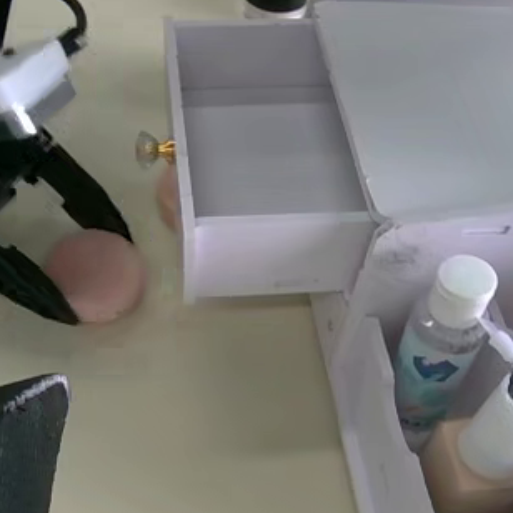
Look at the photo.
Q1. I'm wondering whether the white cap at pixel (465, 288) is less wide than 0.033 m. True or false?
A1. True.

